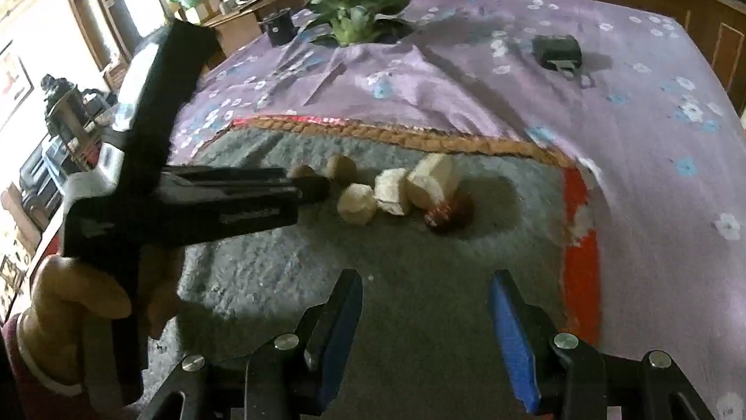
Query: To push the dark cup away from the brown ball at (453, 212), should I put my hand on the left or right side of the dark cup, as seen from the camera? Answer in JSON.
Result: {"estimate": "right"}
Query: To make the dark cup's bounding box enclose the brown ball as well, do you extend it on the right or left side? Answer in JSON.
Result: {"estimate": "right"}
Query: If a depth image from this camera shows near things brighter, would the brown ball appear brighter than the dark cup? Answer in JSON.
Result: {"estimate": "yes"}
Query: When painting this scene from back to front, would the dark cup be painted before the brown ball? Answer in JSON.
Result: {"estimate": "yes"}
